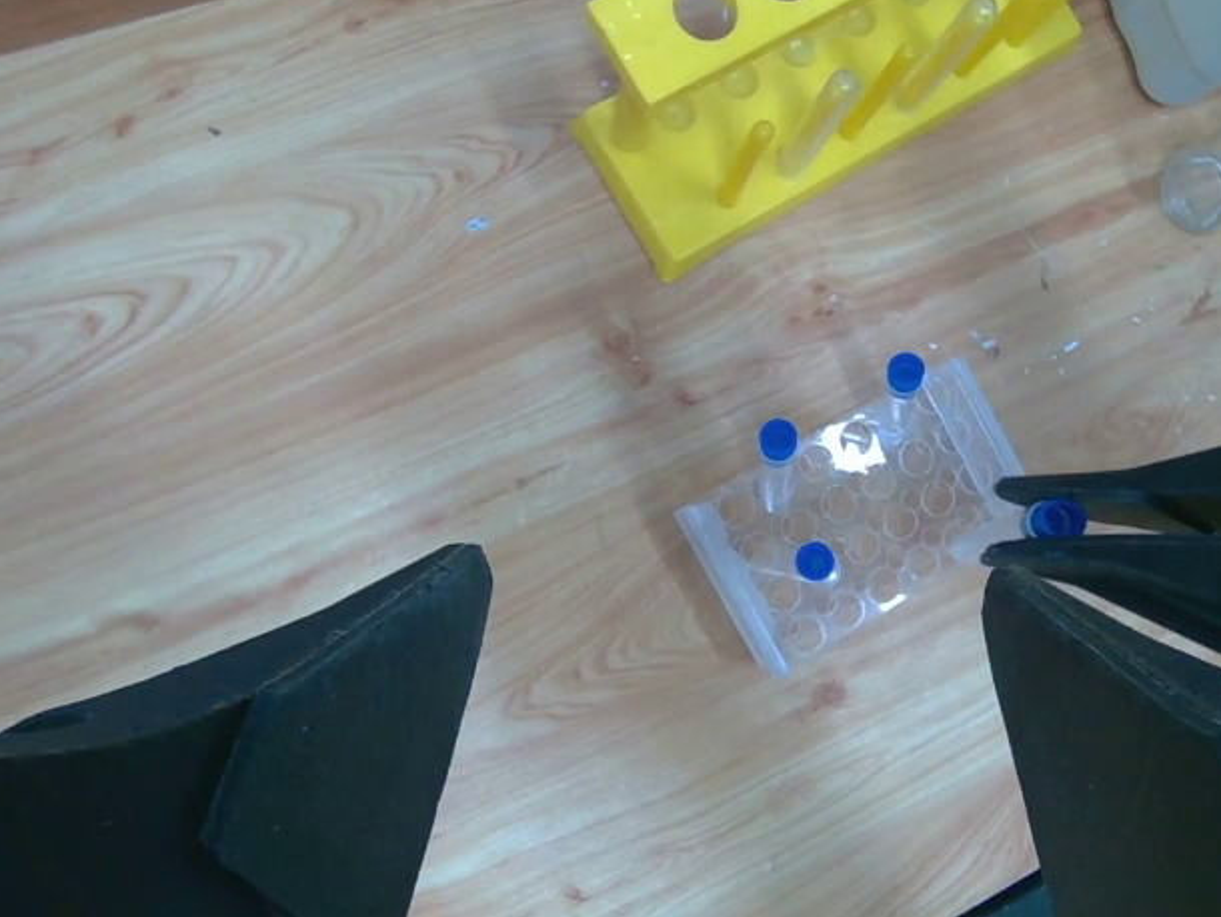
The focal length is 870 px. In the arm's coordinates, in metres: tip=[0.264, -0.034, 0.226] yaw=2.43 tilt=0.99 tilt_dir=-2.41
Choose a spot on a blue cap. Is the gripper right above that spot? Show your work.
Blue cap: pixel (817, 563)
Where the gripper would land: (642, 559)
Gap right in the picture ≈ 0.053 m
Gap up in the picture ≈ 0.000 m
Picture right, in the arm's axes = (cos(yaw), sin(yaw)) = (cos(2.43), sin(2.43)) = (-0.757, 0.653)
Picture up, in the arm's axes = (-sin(yaw), cos(yaw)) = (-0.653, -0.757)
Move = gap right × picture right + gap up × picture up = 0.053 × (-0.757, 0.653) + 0.000 × (-0.653, -0.757) = (-0.040, 0.035) m
New position = tip + move = (0.264, -0.034) + (-0.040, 0.035) = (0.224, 0.001) m
Distance to move = √((-0.040)² + 0.035²) = 0.053 m
Lined up (within 0.02 m)? 0.053 ≥ 0.02, so no
